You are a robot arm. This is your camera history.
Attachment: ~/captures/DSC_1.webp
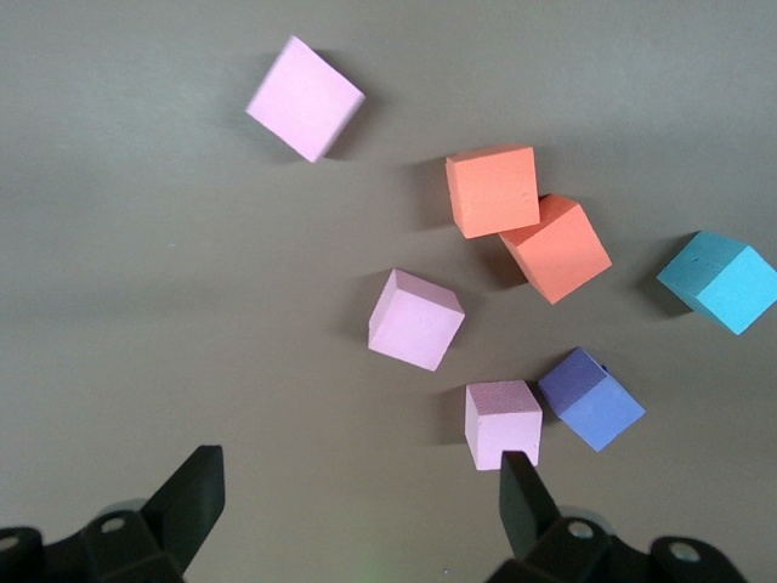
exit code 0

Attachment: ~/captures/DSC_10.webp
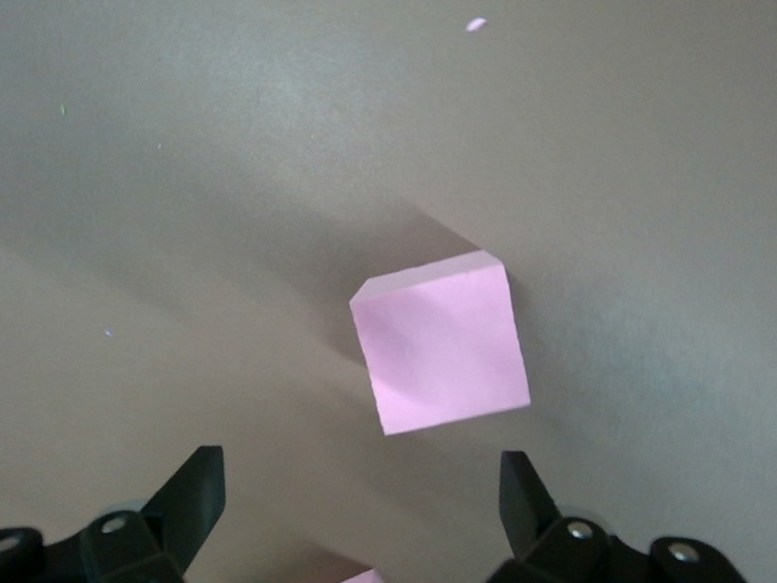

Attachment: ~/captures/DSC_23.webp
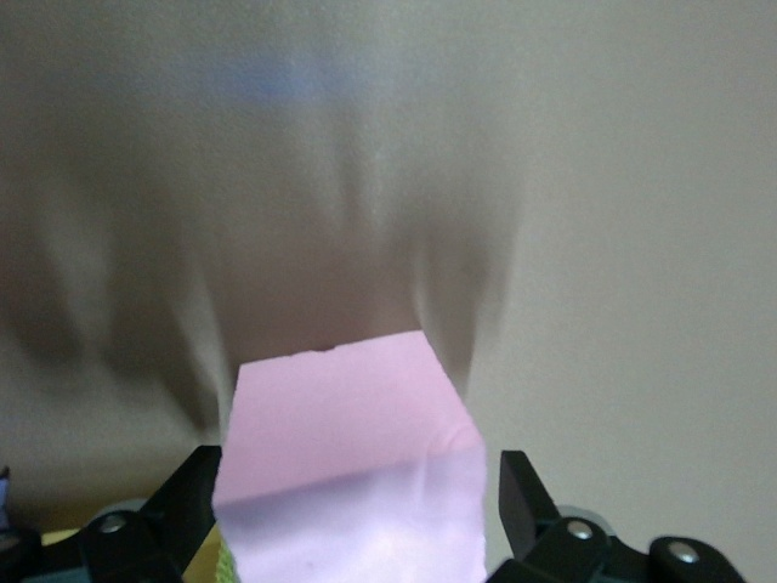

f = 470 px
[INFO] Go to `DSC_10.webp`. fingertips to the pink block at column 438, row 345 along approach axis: 27 mm.
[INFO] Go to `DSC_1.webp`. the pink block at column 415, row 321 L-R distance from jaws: Right by 30 mm.
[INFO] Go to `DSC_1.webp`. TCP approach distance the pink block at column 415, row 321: 236 mm.
